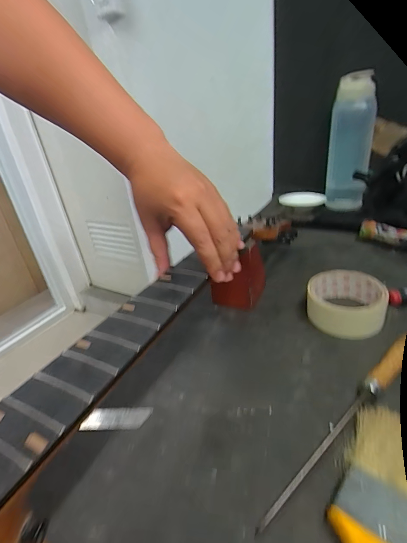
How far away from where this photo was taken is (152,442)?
266 mm

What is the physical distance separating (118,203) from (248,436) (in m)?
1.242

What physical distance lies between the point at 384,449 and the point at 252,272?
0.735ft

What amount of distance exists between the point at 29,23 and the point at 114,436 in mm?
374

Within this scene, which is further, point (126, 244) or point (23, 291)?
point (23, 291)

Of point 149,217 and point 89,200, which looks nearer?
point 149,217

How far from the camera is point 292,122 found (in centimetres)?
65.1

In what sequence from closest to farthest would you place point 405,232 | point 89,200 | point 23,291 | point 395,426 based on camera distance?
point 395,426 → point 405,232 → point 89,200 → point 23,291

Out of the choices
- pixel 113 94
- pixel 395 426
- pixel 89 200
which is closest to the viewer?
pixel 395 426

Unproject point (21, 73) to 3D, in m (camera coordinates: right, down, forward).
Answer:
(-0.170, -0.185, 0.279)

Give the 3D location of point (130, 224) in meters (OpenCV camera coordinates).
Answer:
(-0.333, -0.214, 1.360)

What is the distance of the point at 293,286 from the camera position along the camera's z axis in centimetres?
44.7

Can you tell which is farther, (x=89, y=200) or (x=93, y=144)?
(x=89, y=200)

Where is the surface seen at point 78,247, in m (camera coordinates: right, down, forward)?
(-0.669, -0.130, 1.605)

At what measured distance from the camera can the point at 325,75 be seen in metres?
0.677

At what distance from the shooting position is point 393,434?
0.219 meters

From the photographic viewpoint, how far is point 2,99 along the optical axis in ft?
4.251

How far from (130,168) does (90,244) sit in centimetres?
136.4

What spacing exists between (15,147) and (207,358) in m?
1.534

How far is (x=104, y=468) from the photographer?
0.252 metres

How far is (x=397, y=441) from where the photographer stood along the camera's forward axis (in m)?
0.215

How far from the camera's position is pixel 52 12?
0.880 feet

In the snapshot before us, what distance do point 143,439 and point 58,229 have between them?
4.988 feet
